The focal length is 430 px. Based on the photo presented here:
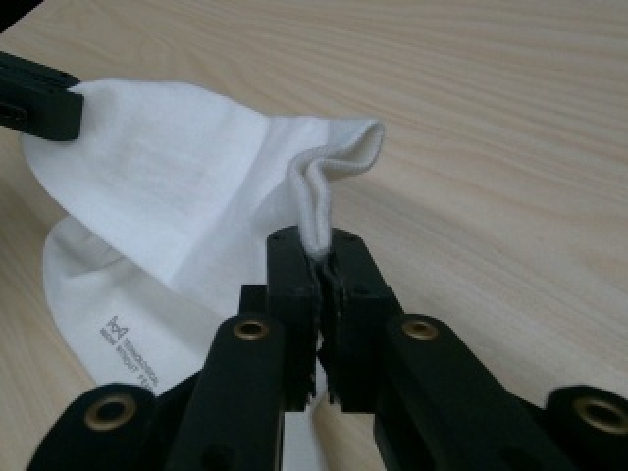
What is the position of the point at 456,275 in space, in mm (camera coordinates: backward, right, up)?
(-177, 57, -16)

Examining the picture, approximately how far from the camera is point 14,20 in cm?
41.5

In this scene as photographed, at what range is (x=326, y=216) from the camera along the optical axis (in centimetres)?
10.2

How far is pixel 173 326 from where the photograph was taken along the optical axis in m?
0.19

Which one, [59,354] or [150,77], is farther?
[150,77]

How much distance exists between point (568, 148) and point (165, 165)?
0.17m

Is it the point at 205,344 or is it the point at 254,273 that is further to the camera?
the point at 205,344

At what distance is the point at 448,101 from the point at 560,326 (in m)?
0.12

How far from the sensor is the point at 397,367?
67mm

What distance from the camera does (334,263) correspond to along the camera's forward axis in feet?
0.30

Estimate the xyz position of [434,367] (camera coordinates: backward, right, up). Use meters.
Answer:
(-0.064, 0.017, -0.019)

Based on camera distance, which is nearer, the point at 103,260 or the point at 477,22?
the point at 103,260

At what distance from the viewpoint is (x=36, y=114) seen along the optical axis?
0.556 ft

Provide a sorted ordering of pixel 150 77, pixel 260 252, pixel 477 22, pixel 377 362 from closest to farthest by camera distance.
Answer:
pixel 377 362 → pixel 260 252 → pixel 477 22 → pixel 150 77

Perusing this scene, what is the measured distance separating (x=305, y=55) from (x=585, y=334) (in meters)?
0.21

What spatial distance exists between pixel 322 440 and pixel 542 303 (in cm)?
9.6

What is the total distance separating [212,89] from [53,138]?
0.12 meters

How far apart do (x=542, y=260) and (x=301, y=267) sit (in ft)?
0.41

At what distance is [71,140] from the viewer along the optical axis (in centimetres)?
18.1

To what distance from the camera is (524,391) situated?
5.99 inches

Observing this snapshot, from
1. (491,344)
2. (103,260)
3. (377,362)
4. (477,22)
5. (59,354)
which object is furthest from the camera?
(477,22)

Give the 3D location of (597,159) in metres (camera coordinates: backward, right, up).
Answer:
(-0.192, 0.120, 0.032)

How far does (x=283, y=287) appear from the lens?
0.258 ft
